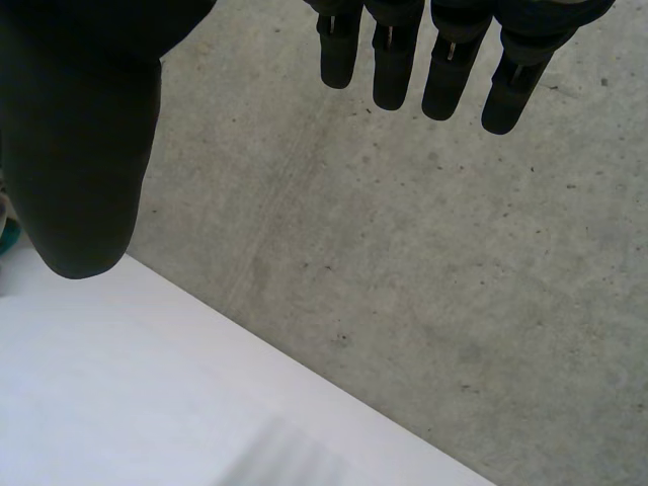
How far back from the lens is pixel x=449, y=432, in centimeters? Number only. 61.9
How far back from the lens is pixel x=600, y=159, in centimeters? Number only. 56.3
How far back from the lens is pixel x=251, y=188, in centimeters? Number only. 70.1
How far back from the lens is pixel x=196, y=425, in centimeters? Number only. 40.9
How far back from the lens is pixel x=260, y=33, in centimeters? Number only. 69.4
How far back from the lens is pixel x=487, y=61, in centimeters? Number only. 60.1
